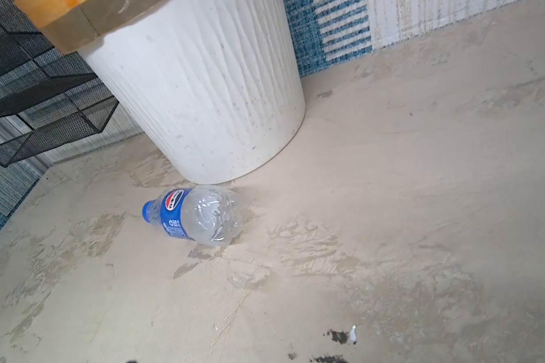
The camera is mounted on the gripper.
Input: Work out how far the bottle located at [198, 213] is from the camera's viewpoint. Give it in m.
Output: 0.296 metres
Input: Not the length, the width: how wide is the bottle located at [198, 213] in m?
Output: 0.053 metres
